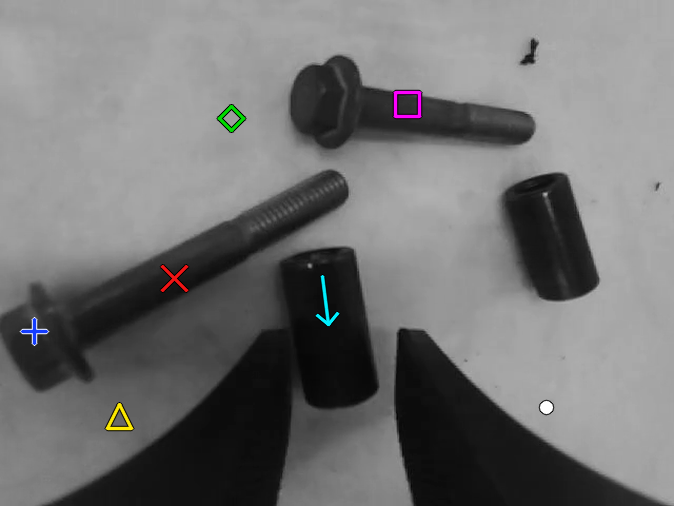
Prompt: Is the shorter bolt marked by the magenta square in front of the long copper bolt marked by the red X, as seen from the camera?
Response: no

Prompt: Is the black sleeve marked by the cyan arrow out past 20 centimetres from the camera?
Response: no

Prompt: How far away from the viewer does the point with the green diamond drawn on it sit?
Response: 11 centimetres

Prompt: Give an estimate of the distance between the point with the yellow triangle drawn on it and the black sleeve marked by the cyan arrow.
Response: 5 centimetres

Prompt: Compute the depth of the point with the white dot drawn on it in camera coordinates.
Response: 16 centimetres

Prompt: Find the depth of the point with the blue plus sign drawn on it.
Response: 9 centimetres

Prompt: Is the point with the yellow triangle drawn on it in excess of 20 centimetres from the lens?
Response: no

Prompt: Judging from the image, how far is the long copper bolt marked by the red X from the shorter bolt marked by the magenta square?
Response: 7 centimetres

